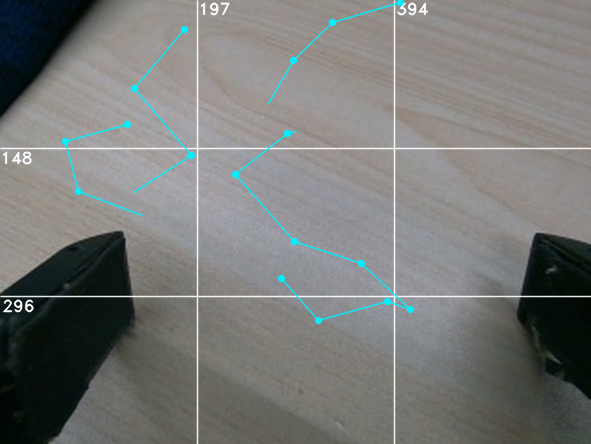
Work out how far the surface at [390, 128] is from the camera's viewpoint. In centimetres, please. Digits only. 13
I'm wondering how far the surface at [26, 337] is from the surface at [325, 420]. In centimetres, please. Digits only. 7
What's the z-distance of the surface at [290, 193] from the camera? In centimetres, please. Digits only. 12
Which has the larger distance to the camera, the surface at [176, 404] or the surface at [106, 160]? surface at [106, 160]
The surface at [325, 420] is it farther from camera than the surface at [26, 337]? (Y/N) Y.
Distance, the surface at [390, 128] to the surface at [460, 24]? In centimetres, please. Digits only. 6
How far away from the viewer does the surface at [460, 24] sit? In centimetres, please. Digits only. 16
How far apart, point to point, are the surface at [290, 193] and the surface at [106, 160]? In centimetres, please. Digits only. 6
